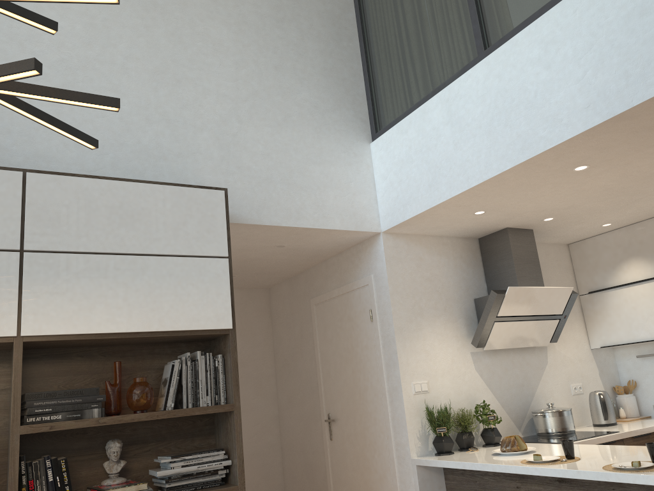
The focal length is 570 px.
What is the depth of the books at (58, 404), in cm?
267.2
